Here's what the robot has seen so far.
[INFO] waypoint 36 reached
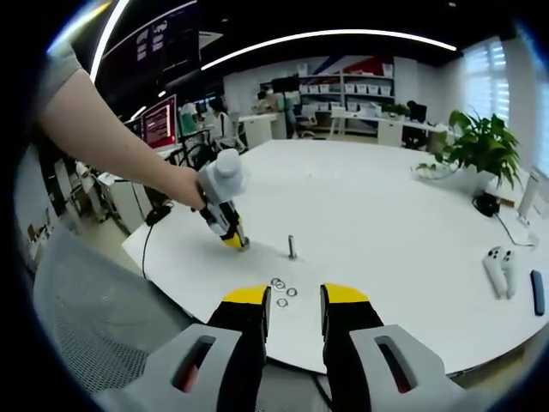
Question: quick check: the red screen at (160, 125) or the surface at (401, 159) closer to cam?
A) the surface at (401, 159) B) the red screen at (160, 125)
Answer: B)

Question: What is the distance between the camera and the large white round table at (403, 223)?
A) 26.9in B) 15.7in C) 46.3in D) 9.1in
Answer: B)

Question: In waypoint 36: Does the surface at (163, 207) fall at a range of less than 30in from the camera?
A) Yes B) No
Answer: A)

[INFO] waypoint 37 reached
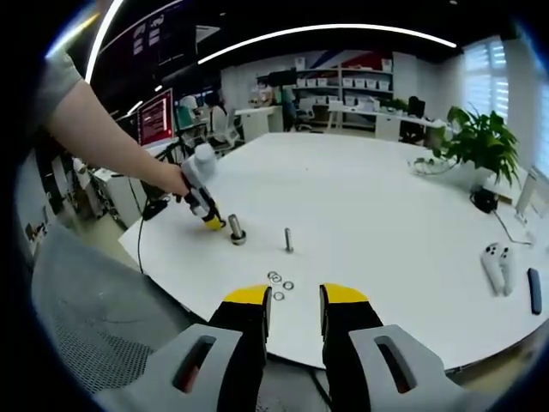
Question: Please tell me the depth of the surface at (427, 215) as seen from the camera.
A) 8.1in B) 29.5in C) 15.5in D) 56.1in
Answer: C)

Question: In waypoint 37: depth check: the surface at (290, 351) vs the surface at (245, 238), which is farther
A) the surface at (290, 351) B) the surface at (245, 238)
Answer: B)

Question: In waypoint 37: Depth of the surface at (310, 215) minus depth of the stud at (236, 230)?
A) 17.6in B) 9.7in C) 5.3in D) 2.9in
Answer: D)

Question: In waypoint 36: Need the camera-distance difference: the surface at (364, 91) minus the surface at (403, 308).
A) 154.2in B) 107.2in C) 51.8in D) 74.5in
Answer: A)

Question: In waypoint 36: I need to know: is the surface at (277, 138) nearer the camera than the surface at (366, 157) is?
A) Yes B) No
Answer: B)

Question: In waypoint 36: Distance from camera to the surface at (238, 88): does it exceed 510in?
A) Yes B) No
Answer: B)

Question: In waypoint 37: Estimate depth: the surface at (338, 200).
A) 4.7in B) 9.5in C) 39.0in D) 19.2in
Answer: D)

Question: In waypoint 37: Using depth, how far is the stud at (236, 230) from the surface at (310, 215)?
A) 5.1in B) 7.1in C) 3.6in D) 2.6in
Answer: B)

